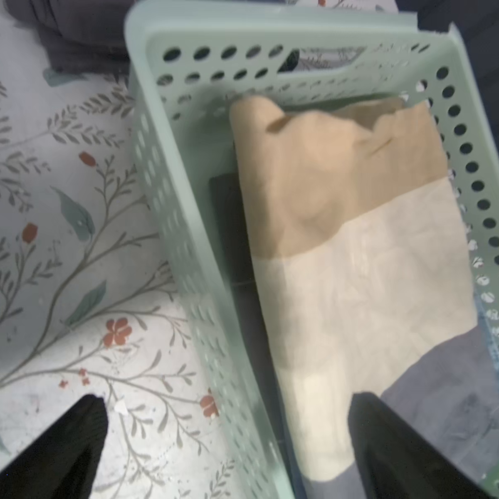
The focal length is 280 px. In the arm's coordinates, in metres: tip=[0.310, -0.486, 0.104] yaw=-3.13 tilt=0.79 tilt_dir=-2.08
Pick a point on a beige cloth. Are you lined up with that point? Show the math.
Beige cloth: at (356, 227)
Spot straight below the gripper: (163, 363)
Offset right in the picture ≈ 0.107 m
Offset up in the picture ≈ 0.078 m
Picture right, in the arm's axes = (cos(yaw), sin(yaw)) = (cos(-3.13), sin(-3.13)) = (-1.000, -0.012)
Picture up, in the arm's axes = (-sin(yaw), cos(yaw)) = (0.012, -1.000)
Move = offset right * picture right + offset up * picture up = 0.107 * (-1.000, -0.012) + 0.078 * (0.012, -1.000) = (-0.106, -0.079) m
New position = tip + move = (0.310, -0.486) + (-0.106, -0.079) = (0.204, -0.565) m
Distance to move = sqrt((-0.106)^2 + (-0.079)^2) = 0.132 m
Lined up (within 0.02 m)? 0.132 >= 0.02, so no
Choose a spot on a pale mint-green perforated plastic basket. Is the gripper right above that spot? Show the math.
Pale mint-green perforated plastic basket: at (209, 53)
Spot straight below the gripper: (163, 363)
Offset right in the picture ≈ -0.003 m
Offset up in the picture ≈ 0.139 m
Picture right, in the arm's axes = (cos(yaw), sin(yaw)) = (cos(-3.13), sin(-3.13)) = (-1.000, -0.012)
Picture up, in the arm's axes = (-sin(yaw), cos(yaw)) = (0.012, -1.000)
Move = offset right * picture right + offset up * picture up = -0.003 * (-1.000, -0.012) + 0.139 * (0.012, -1.000) = (0.005, -0.139) m
New position = tip + move = (0.310, -0.486) + (0.005, -0.139) = (0.315, -0.625) m
Distance to move = sqrt(0.005^2 + (-0.139)^2) = 0.139 m
Lined up (within 0.02 m)? 0.139 >= 0.02, so no
